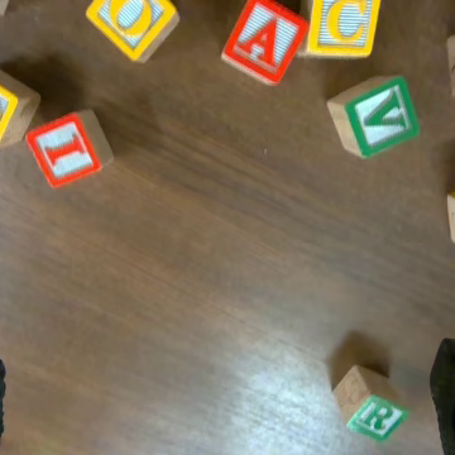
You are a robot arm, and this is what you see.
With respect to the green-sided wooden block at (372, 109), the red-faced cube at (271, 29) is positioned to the left in the frame.
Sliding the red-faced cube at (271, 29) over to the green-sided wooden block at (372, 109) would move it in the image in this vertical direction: down.
